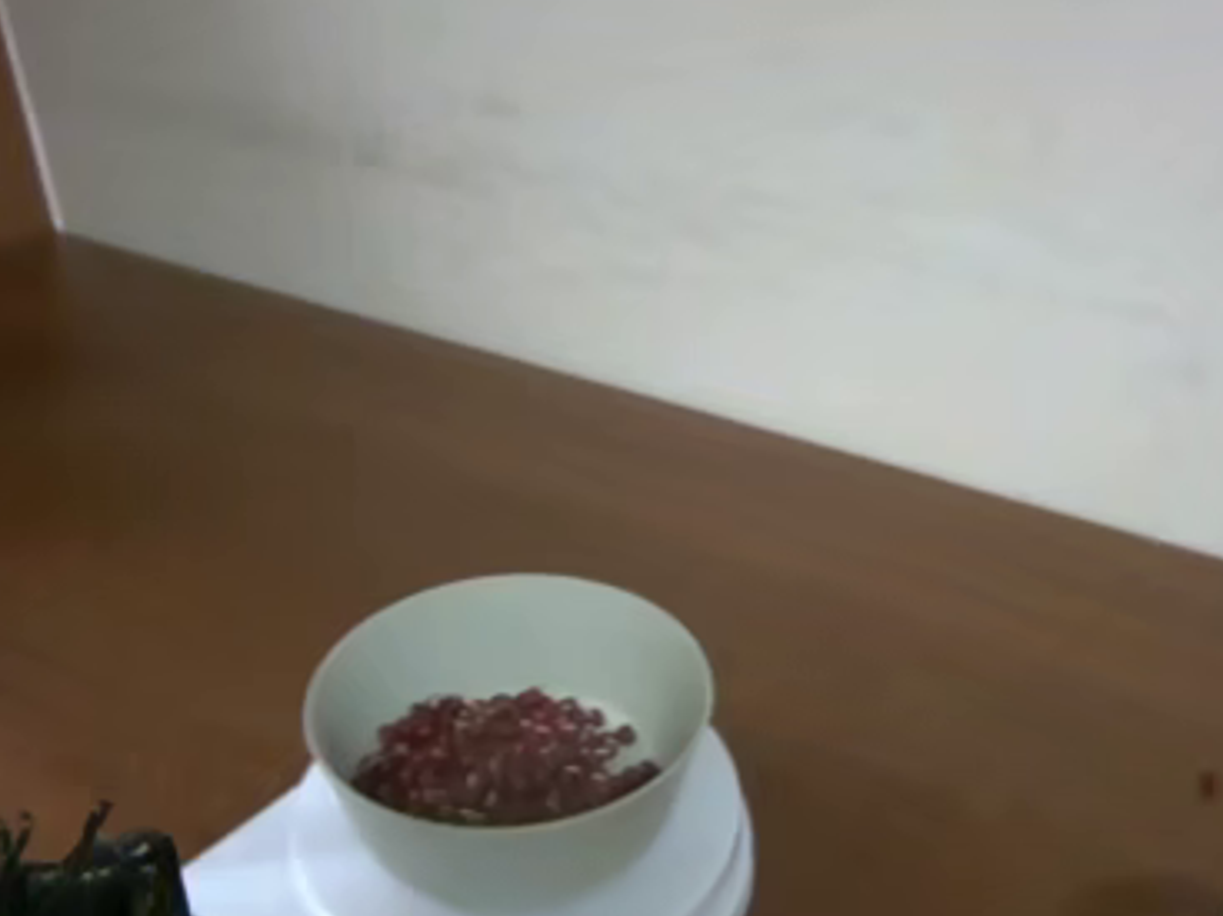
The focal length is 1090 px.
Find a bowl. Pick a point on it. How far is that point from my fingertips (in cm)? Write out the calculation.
Where the fingertips would meet: pixel (721, 895), depth ≈ 9.5 cm
Bowl: pixel (501, 634), depth ≈ 37.9 cm
Forward = object depth - fingertip depth = 37.9 - 9.5 = 28.4 cm
Right of the fingertips ≈ -7.8 cm
Down from the fingertips ≈ 1.3 cm
Total distance = √(forward² + right² + down²) = √(28.4² + (-7.8)² + 1.3²) = 29.5 cm
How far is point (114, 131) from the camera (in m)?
0.894
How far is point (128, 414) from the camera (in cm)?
66.5
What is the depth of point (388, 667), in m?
0.356
